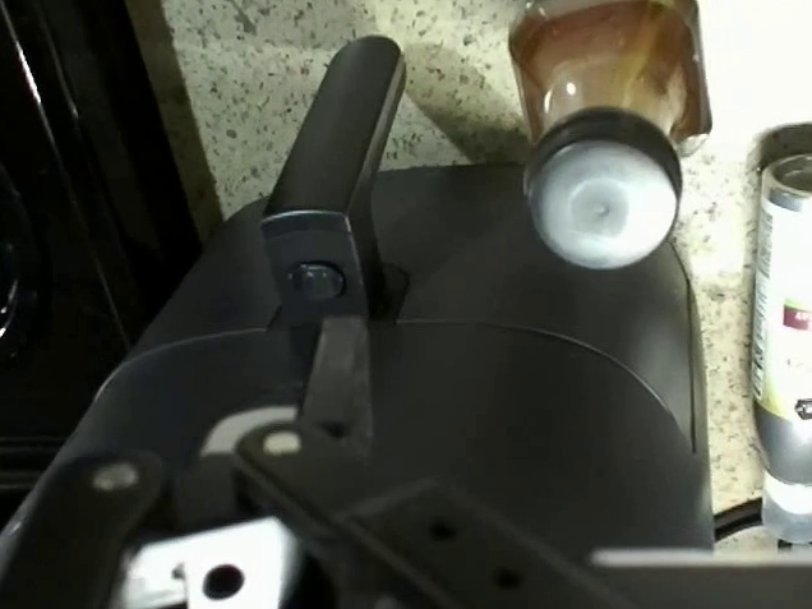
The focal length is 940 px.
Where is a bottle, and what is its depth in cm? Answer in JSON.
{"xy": [607, 28], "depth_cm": 29.0}
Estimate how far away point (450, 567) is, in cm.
8.7
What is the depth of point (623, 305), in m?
0.356
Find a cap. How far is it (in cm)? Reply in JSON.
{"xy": [794, 503], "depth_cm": 50.1}
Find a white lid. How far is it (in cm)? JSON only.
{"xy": [601, 188], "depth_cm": 24.0}
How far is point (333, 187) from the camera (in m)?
0.329
